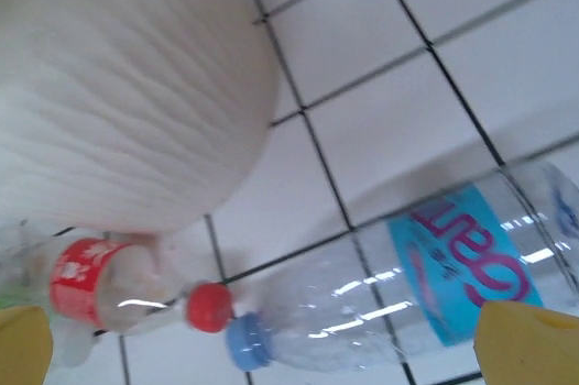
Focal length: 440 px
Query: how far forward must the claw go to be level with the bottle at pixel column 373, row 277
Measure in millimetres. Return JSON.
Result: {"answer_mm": 137}
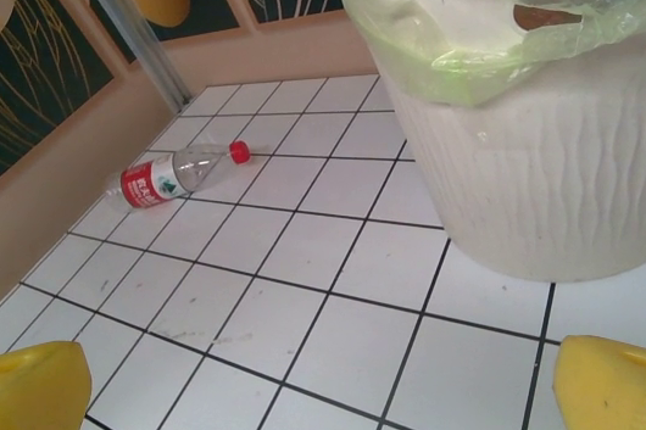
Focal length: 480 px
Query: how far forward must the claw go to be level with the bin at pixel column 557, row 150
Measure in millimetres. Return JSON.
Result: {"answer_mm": 209}
